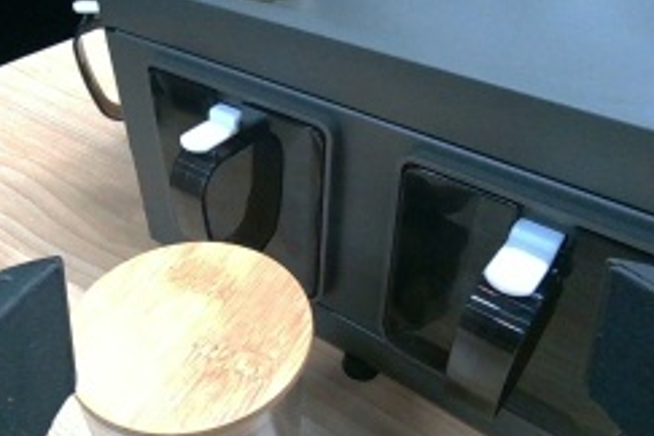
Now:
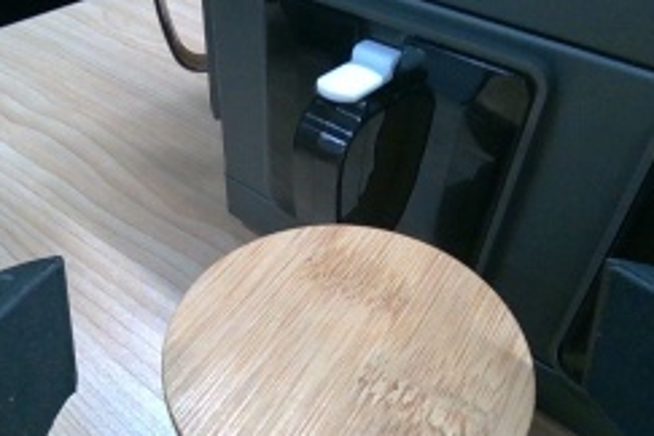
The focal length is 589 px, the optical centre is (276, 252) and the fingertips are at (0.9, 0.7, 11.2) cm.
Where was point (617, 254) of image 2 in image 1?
[400, 251]
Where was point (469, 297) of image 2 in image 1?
[279, 286]
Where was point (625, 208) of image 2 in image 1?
[394, 218]
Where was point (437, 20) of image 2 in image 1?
[260, 89]
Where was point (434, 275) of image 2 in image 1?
[257, 273]
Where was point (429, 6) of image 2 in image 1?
[254, 79]
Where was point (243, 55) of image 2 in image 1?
[141, 115]
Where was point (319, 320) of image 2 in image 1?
[173, 308]
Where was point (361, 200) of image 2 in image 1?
[240, 222]
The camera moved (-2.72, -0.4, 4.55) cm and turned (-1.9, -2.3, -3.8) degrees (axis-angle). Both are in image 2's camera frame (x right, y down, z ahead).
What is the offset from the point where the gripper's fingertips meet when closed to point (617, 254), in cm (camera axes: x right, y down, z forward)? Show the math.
In image 1: (400, 251)
Lens distortion: small
Corrected for the turn = (400, 251) rotated by (1.9, 2.3, 3.8) degrees = (425, 240)
Shift in x = 425 − 617 = -192 px
Pixels from centre = 425 − 276 = 149 px
Depth = (focal length × move right − pixels from centre × move ahead) ÷ shift = (589 × (-2.72) − 149 × 4.55) ÷ (-192) = (-1602.08 − 677.95) ÷ (-192) = -2280.03 ÷ (-192) = 11.9 cm
Right of the camera = (x − centre x) × depth ÷ focal length = (617 − 276) × 11.9 ÷ 589 = 6.9 cm
Down from the camera = (y − centre y) × depth ÷ focal length = (254 − 252) × 11.9 ÷ 589 = 0.0 cm
Offset = (right, down, depth) − fingertips = (6.9, 0.0, 11.9) − (0.9, 0.7, 11.2) = (6.0, -0.7, 0.7) cm
Would the fingertips close on that exact spot? no
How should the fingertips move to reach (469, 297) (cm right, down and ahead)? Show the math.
In image 1: (279, 286)
Lens distortion: small
Corrected for the turn = (279, 286) rotated by (1.9, 2.3, 3.8) degrees = (301, 267)
Shift in x = 301 − 469 = -168 px
Pixels from centre = 301 − 276 = 25 px
Depth = (focal length × move right − pixels from centre × move ahead) ÷ shift = (589 × (-2.72) − 25 × 4.55) ÷ (-168) = (-1602.08 − 113.75) ÷ (-168) = -1715.83 ÷ (-168) = 10.2 cm
Right of the camera = (x − centre x) × depth ÷ focal length = (469 − 276) × 10.2 ÷ 589 = 3.3 cm
Down from the camera = (y − centre y) × depth ÷ focal length = (297 − 252) × 10.2 ÷ 589 = 0.8 cm
Offset = (right, down, depth) − fingertips = (3.3, 0.8, 10.2) − (0.9, 0.7, 11.2) = (2.4, 0.1, -1.0) cm
Would the fingertips close on that exact spot? maybe
